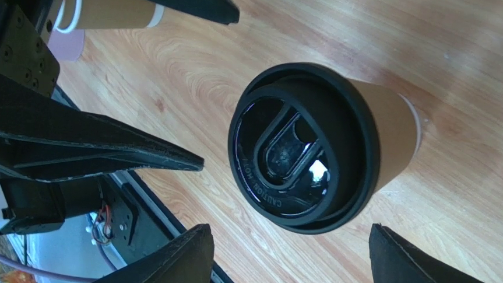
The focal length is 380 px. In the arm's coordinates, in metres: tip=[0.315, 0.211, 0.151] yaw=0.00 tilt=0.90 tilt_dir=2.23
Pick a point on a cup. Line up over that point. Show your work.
Cup: pixel (100, 6)
Where the gripper would land: (344, 210)
Gap right in the image ≈ -0.280 m
Gap up in the image ≈ 0.143 m
Image right, in the arm's axes = (cos(yaw), sin(yaw)) = (cos(0.00), sin(0.00)) = (1.000, 0.000)
Image up, in the arm's axes = (-sin(yaw), cos(yaw)) = (0.000, 1.000)
Move = gap right × image right + gap up × image up = -0.280 × (1.000, 0.000) + 0.143 × (0.000, 1.000) = (-0.280, 0.143) m
Goal = tip + move = (0.315, 0.211) + (-0.280, 0.143) = (0.035, 0.354) m
Distance to move = √((-0.280)² + 0.143²) = 0.314 m
Lined up before moving (within 0.02 m)? 0.314 ≥ 0.02, so no
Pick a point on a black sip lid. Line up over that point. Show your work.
Black sip lid: pixel (302, 130)
Where the gripper would land: (344, 210)
Gap right in the image ≈ -0.018 m
Gap up in the image ≈ 0.038 m
Image right, in the arm's axes = (cos(yaw), sin(yaw)) = (cos(0.00), sin(0.00)) = (1.000, 0.000)
Image up, in the arm's axes = (-sin(yaw), cos(yaw)) = (0.000, 1.000)
Move = gap right × image right + gap up × image up = -0.018 × (1.000, 0.000) + 0.038 × (0.000, 1.000) = (-0.018, 0.038) m
Goal = tip + move = (0.315, 0.211) + (-0.018, 0.038) = (0.297, 0.249) m
Distance to move = √((-0.018)² + 0.038²) = 0.042 m
Lined up before moving (within 0.02 m)? 0.042 ≥ 0.02, so no
